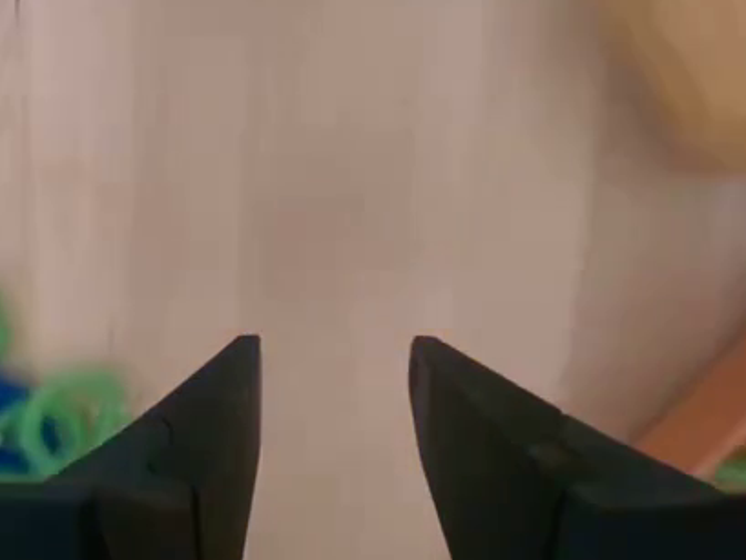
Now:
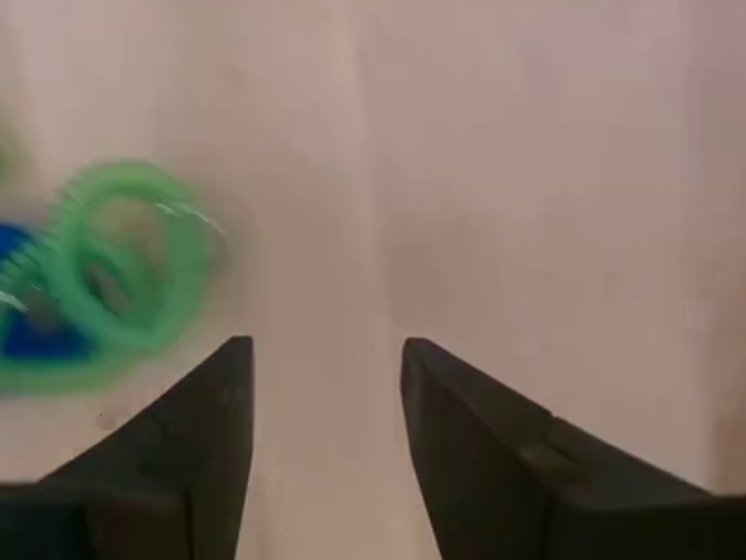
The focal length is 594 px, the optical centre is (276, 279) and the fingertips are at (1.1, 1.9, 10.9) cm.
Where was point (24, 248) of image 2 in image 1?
[11, 408]
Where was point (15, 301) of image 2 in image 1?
out of view
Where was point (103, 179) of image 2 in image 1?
[65, 378]
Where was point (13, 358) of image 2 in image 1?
out of view
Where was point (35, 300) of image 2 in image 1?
[11, 439]
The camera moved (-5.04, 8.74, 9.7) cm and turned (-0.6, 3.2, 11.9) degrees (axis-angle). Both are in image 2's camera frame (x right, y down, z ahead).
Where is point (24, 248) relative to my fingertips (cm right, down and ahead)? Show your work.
Match in image 1: (11, 408)
Lens distortion: small
Without the rotation = (11, 408) rotated by (0.6, -3.2, -11.9) degrees = (4, 461)
Shift in y = 461 - 248 = 213 px
Pixels from centre = 461 - 279 = 182 px
Depth = (focal length * move down - pixels from centre * move ahead) / shift = (594 * 8.74 - 182 * 9.7) / 213 = (5191.56 - 1765.4) / 213 = 3426.16 / 213 = 16.1 cm
Right of the camera = (x - centre x) * depth / focal length = (24 - 276) * 16.1 / 594 = -6.8 cm
Down from the camera = (y - centre y) * depth / focal length = (248 - 279) * 16.1 / 594 = -0.8 cm
From the fingertips = (right, down, depth) - fingertips = (-6.8, -0.8, 16.1) - (1.1, 1.9, 10.9) = (-7.9, -2.7, 5.2) cm
Between the fingers? no
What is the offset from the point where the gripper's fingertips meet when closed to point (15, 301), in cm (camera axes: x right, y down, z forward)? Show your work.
Match in image 1: out of view, so can't triangulate
Depth ~ 16.1 cm
Right of the camera = (x - centre x) * depth / focal length = (15 - 276) * 16.1 / 594 = -7.1 cm
Down from the camera = (y - centre y) * depth / focal length = (301 - 279) * 16.1 / 594 = 0.6 cm
From the fingertips = (right, down, depth) - fingertips = (-7.1, 0.6, 16.1) - (1.1, 1.9, 10.9) = (-8.2, -1.3, 5.2) cm
Between the fingers? no
